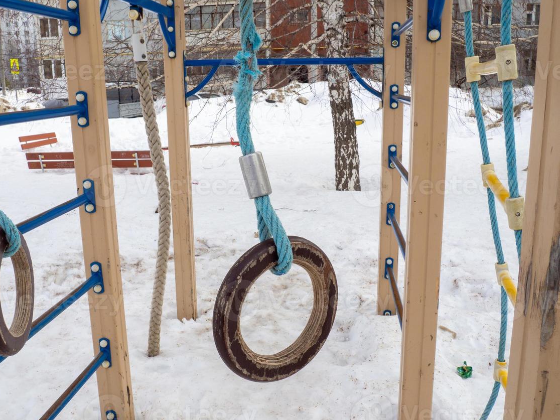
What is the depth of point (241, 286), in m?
0.978
